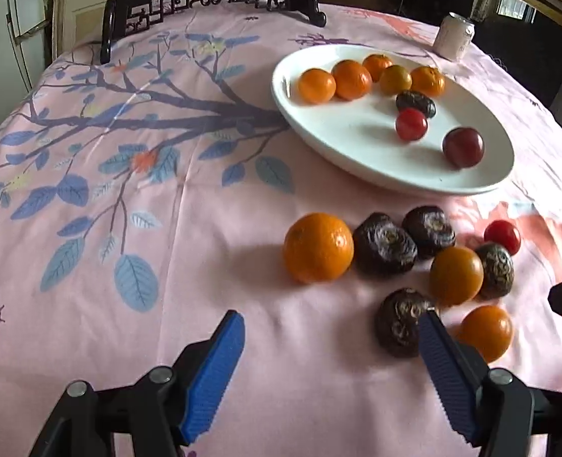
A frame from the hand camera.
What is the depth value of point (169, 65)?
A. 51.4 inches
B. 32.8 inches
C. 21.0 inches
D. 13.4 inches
D
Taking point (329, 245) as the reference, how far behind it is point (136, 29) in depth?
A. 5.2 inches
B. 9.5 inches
B
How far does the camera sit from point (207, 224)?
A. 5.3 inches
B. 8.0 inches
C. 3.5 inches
B
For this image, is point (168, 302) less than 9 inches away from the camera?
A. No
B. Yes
B
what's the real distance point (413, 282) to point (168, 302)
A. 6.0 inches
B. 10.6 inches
A
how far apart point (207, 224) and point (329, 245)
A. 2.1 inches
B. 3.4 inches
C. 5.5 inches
B
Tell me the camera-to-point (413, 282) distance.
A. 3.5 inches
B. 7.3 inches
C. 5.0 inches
B
